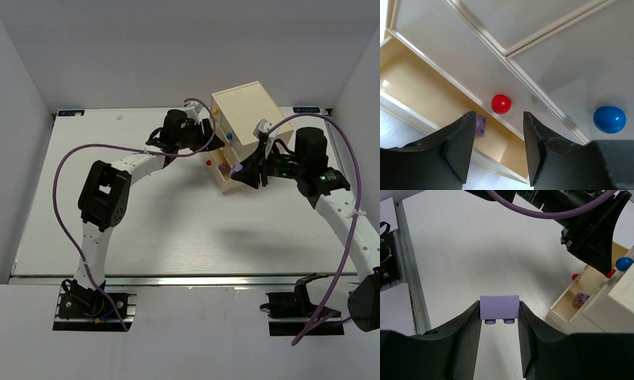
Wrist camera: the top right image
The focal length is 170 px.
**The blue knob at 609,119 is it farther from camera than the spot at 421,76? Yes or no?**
No

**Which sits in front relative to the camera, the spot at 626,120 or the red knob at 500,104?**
The spot at 626,120, by the look of it.

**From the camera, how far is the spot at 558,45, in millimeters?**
Maybe 95 mm.

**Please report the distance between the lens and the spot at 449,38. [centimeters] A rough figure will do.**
13 cm from the camera.

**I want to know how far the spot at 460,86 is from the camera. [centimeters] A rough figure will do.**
It's about 17 cm away.

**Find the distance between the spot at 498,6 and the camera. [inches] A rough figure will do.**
The depth is 4 in.

